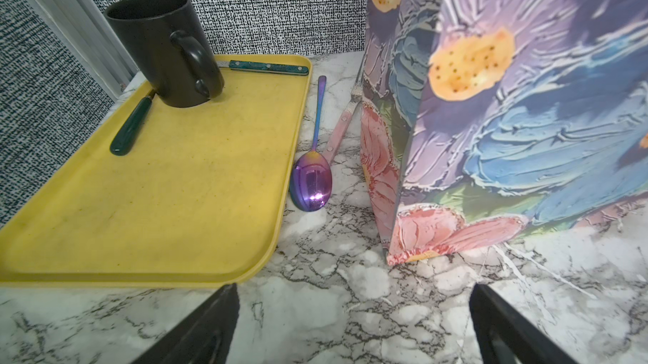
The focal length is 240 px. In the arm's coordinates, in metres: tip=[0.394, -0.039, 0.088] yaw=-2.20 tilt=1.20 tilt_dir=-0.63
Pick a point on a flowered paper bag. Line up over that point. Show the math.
Flowered paper bag: pixel (525, 76)
Where the gripper would land: (350, 332)
Offset right in the picture ≈ 0.060 m
Offset up in the picture ≈ 0.049 m
Picture right, in the arm's axes = (cos(yaw), sin(yaw)) = (cos(-2.20), sin(-2.20)) = (-0.589, -0.808)
Picture up, in the arm's axes = (-sin(yaw), cos(yaw)) = (0.808, -0.589)
Move = offset right × picture right + offset up × picture up = 0.060 × (-0.589, -0.808) + 0.049 × (0.808, -0.589) = (0.004, -0.077) m
Target = tip + move = (0.394, -0.039) + (0.004, -0.077) = (0.398, -0.116) m
Distance to move = √(0.004² + (-0.077)²) = 0.077 m
Lined up before the move (within 0.02 m)? 0.077 ≥ 0.02, so no
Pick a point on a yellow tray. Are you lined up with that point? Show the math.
Yellow tray: pixel (167, 215)
Where the gripper would land: (350, 332)
Offset right in the picture ≈ -0.156 m
Offset up in the picture ≈ 0.079 m
Picture right, in the arm's axes = (cos(yaw), sin(yaw)) = (cos(-2.20), sin(-2.20)) = (-0.589, -0.808)
Picture up, in the arm's axes = (-sin(yaw), cos(yaw)) = (0.808, -0.589)
Move = offset right × picture right + offset up × picture up = -0.156 × (-0.589, -0.808) + 0.079 × (0.808, -0.589) = (0.156, 0.080) m
Target = tip + move = (0.394, -0.039) + (0.156, 0.080) = (0.550, 0.041) m
Distance to move = √(0.156² + 0.080²) = 0.175 m
Lined up (within 0.02 m)? 0.175 ≥ 0.02, so no
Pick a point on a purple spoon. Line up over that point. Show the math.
Purple spoon: pixel (310, 175)
Where the gripper would land: (350, 332)
Offset right in the picture ≈ -0.034 m
Offset up in the picture ≈ 0.109 m
Picture right, in the arm's axes = (cos(yaw), sin(yaw)) = (cos(-2.20), sin(-2.20)) = (-0.589, -0.808)
Picture up, in the arm's axes = (-sin(yaw), cos(yaw)) = (0.808, -0.589)
Move = offset right × picture right + offset up × picture up = -0.034 × (-0.589, -0.808) + 0.109 × (0.808, -0.589) = (0.108, -0.037) m
Target = tip + move = (0.394, -0.039) + (0.108, -0.037) = (0.502, -0.076) m
Distance to move = √(0.108² + (-0.037)²) = 0.114 m
Lined up before the move (within 0.02 m)? 0.114 ≥ 0.02, so no
